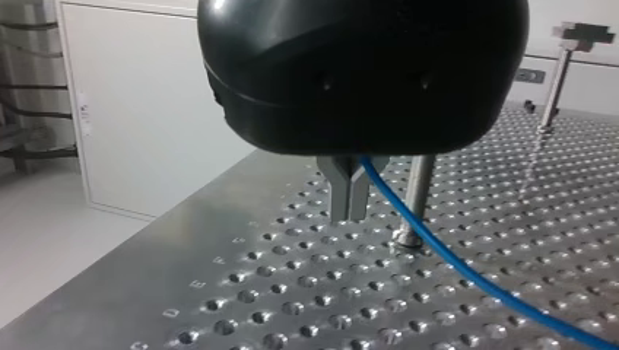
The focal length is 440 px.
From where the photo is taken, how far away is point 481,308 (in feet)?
0.639

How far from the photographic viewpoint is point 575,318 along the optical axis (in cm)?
19.4

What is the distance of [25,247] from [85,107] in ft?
1.536

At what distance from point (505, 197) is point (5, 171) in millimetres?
1978

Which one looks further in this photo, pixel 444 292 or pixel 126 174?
pixel 126 174

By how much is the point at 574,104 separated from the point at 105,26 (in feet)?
4.146

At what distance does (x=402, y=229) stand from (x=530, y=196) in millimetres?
135

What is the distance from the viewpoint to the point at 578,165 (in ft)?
1.293

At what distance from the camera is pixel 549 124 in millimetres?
493

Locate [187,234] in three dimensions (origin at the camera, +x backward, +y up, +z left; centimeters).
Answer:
(-22.9, -2.3, 6.6)

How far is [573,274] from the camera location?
228 millimetres

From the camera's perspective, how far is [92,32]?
4.322 ft

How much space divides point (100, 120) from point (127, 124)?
0.344 ft

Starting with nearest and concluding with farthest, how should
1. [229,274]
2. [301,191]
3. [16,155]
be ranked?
[229,274]
[301,191]
[16,155]

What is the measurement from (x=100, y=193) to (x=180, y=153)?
389 mm

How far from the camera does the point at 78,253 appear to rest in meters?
1.331

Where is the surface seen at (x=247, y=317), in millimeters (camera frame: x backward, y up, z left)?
(-176, -51, 27)

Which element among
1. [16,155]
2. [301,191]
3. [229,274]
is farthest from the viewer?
[16,155]

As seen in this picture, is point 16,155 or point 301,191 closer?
point 301,191

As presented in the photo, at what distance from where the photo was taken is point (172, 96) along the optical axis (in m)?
1.320

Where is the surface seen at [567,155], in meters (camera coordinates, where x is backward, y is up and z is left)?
(-0.420, 0.032, -0.238)

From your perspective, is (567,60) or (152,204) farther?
(152,204)

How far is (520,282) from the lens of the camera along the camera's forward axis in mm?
216
